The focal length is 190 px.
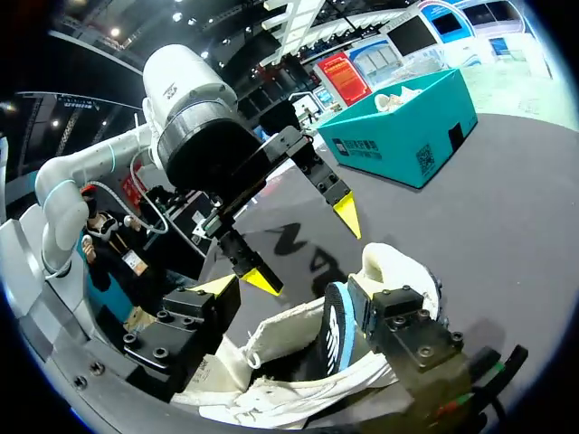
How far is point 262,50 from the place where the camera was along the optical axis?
4690 mm

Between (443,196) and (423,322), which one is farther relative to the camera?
(443,196)

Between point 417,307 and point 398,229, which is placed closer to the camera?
point 417,307

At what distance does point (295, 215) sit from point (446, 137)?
0.41 m

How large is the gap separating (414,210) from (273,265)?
0.29 m

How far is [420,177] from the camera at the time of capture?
26.9cm

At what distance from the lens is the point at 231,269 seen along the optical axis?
489 mm

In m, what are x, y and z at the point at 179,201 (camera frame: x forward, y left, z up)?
(1.982, 1.346, 0.085)

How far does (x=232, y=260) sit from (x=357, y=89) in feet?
22.91

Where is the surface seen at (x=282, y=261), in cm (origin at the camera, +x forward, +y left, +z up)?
(37.6, 2.2, -10.7)

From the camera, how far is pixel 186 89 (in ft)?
0.47

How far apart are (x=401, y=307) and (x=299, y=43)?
7.80 metres

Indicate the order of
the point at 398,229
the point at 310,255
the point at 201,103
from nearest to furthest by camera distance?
the point at 201,103 < the point at 398,229 < the point at 310,255

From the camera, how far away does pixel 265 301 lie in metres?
0.31

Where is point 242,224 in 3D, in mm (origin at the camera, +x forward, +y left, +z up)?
(758, 206, -66)

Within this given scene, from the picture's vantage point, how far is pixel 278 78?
5.56m

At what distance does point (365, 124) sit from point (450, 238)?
0.777 feet

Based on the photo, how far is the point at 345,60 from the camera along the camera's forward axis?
16.233ft

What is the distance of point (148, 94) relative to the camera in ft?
0.53

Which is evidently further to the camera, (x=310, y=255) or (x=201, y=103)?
(x=310, y=255)

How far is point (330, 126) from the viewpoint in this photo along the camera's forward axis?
45.4 cm

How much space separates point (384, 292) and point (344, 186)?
3.62 inches

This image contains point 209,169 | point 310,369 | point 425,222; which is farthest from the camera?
point 425,222
